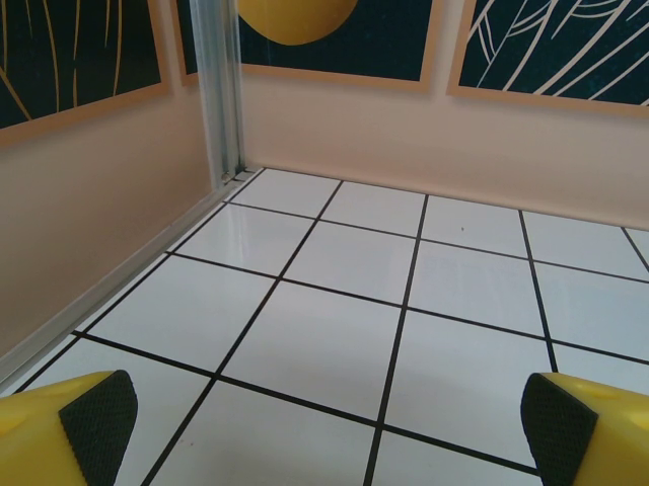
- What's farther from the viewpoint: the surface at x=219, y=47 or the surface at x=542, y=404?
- That's the surface at x=219, y=47.
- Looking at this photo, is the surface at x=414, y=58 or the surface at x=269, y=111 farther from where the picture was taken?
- the surface at x=269, y=111
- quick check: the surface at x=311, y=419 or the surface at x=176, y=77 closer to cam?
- The surface at x=311, y=419 is closer.
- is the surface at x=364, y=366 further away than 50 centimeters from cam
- Nope.
